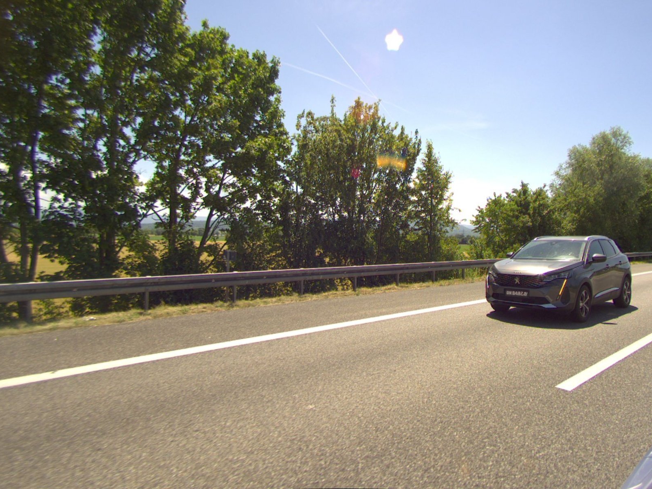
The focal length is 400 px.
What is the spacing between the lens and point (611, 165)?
35.6 m

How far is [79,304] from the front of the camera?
11.1 m

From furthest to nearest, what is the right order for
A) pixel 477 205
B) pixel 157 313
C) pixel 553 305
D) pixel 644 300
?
pixel 477 205
pixel 644 300
pixel 157 313
pixel 553 305

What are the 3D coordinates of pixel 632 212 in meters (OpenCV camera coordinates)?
(27.85, -2.76, 35.46)

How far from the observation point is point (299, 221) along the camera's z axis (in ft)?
48.3

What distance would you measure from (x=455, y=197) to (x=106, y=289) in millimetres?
17664

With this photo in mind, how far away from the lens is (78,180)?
10.8m

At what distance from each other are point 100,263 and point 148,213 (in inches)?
92.4

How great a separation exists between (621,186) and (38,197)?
41770mm

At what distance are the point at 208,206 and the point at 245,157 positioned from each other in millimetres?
1855

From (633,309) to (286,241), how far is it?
10611mm

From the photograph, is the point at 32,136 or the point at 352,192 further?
the point at 352,192

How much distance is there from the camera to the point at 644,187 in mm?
33480

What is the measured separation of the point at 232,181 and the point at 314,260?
12.9 ft

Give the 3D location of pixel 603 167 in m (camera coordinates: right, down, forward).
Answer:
(25.72, -6.90, 36.29)

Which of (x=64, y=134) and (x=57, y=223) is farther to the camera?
(x=64, y=134)

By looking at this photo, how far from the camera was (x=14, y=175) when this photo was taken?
33.3 feet

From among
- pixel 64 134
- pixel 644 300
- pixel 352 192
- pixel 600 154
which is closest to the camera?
pixel 644 300

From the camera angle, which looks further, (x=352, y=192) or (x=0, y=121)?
(x=352, y=192)

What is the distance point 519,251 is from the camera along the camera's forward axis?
30.5 ft

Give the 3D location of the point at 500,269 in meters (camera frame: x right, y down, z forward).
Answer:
(3.78, 0.53, 8.61)

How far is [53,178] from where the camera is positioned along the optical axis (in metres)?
10.5

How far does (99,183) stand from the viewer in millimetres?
10969
